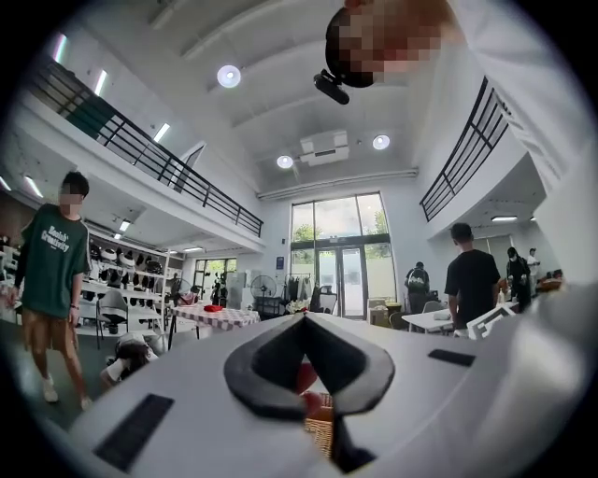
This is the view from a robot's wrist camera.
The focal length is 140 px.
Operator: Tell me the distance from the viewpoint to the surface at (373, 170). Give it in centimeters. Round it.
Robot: 454
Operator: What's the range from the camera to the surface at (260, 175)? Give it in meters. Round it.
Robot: 5.54
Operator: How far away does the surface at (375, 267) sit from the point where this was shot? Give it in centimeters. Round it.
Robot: 419
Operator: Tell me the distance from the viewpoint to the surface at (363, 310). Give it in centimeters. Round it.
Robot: 395
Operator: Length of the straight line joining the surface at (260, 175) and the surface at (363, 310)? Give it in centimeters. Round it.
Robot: 641
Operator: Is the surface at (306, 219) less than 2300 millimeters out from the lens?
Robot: No.
